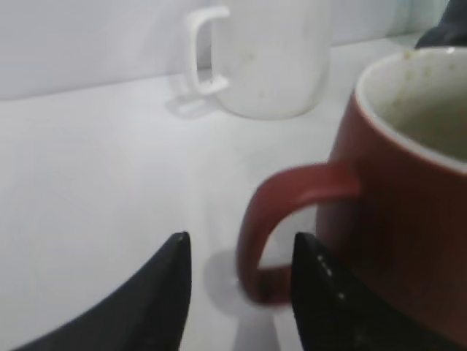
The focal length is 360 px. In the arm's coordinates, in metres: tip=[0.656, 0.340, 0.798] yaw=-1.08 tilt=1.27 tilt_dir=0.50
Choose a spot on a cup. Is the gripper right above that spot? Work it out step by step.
Cup: pixel (390, 194)
Spot straight below the gripper: (241, 272)
Error right in the picture ≈ 0.041 m
Error up in the picture ≈ 0.001 m
Picture right, in the arm's axes = (cos(yaw), sin(yaw)) = (cos(-1.08), sin(-1.08)) = (0.471, -0.882)
Picture up, in the arm's axes = (-sin(yaw), cos(yaw)) = (0.882, 0.471)
Move = error right · picture right + error up · picture up = 0.041 · (0.471, -0.882) + 0.001 · (0.882, 0.471) = (0.020, -0.036) m
Goal = tip + move = (0.656, 0.340) + (0.020, -0.036) = (0.676, 0.304) m
Distance to move = √(0.020² + (-0.036)²) = 0.041 m
Lined up (within 0.02 m)? 0.041 ≥ 0.02, so no
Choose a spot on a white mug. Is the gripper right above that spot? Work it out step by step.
White mug: pixel (271, 44)
Spot straight below the gripper: (241, 272)
Error right in the picture ≈ 0.020 m
Error up in the picture ≈ 0.152 m
Picture right, in the arm's axes = (cos(yaw), sin(yaw)) = (cos(-1.08), sin(-1.08)) = (0.471, -0.882)
Picture up, in the arm's axes = (-sin(yaw), cos(yaw)) = (0.882, 0.471)
Move = error right · picture right + error up · picture up = 0.020 · (0.471, -0.882) + 0.152 · (0.882, 0.471) = (0.143, 0.054) m
Goal = tip + move = (0.656, 0.340) + (0.143, 0.054) = (0.799, 0.394) m
Distance to move = √(0.143² + 0.054²) = 0.153 m
Lined up (within 0.02 m)? 0.153 ≥ 0.02, so no
